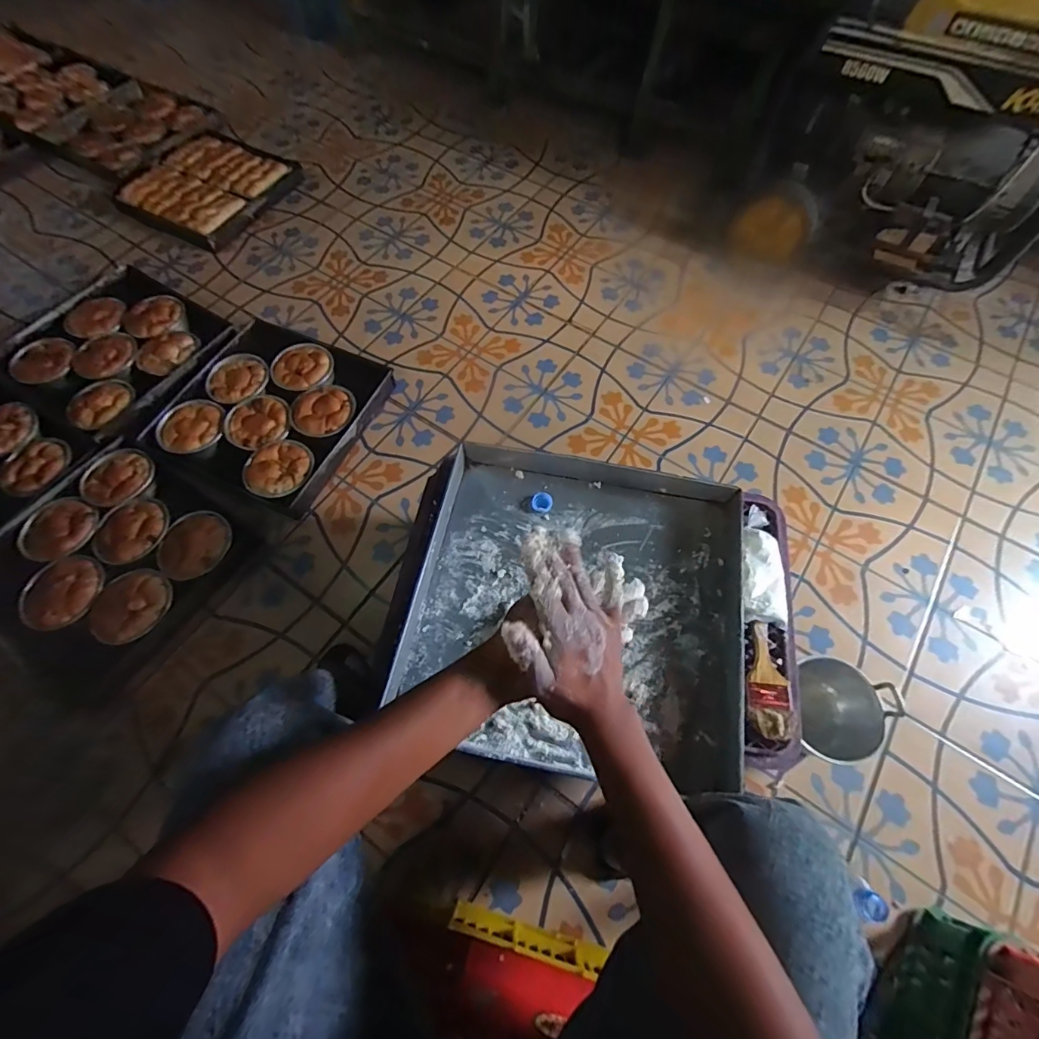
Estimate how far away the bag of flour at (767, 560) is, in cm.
70.0
